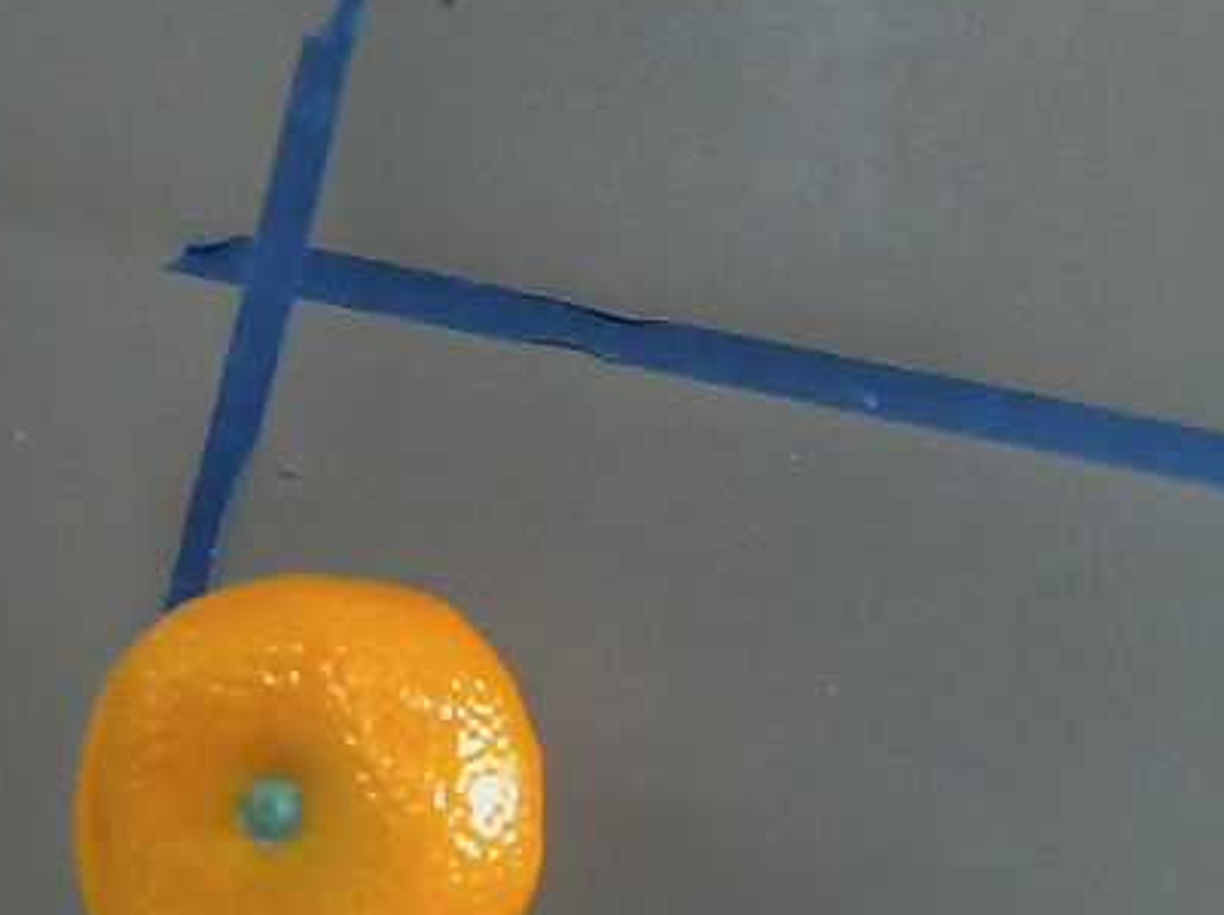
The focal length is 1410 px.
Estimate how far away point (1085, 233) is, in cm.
26.1
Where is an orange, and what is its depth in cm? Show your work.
Location: (306, 828)
Edges: (77, 809), (541, 809)
Span in the image = 541 − 77 = 464 px
Physical span ≈ 7.0 cm
Distance from the camera = focal length × physical span ÷ span in the image = 1410 × 7.0 ÷ 464 = 21.3 cm
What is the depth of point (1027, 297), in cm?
26.0
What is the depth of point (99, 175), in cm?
26.9
